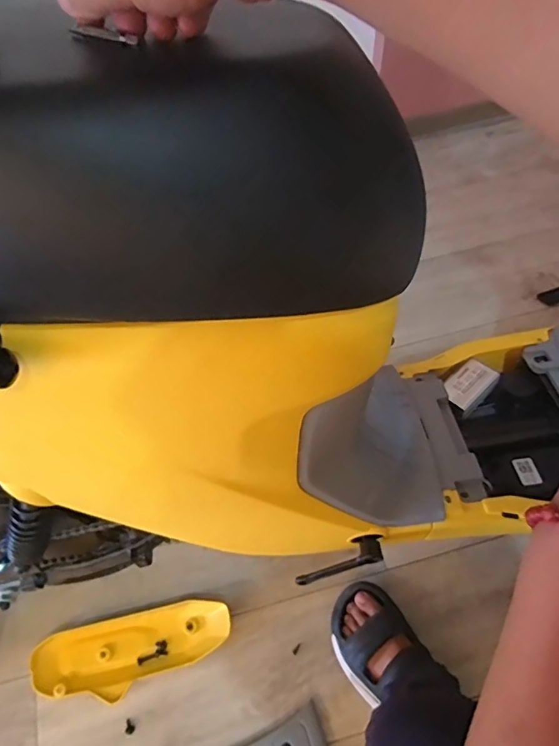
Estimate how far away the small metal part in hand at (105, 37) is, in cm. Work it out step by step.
Opposite edges: (70, 29), (140, 41)
Actual size ≈ 3.7 cm
Size in pixels = √((140 − 70)² + (41 − 29)²) = 71 px
Focal length ≈ 490 px
Depth = focal length × actual size ÷ size in pixels = 490 × 3.7 ÷ 71 = 25.5 cm
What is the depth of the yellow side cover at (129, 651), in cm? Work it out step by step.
Opposite edges: (31, 680), (230, 630)
Actual size ≈ 31.7 cm
Size in pixels = √((230 − 31)² + (680 − 630)²) = 205 px
Depth = focal length × actual size ÷ size in pixels = 490 × 31.7 ÷ 205 = 75.8 cm
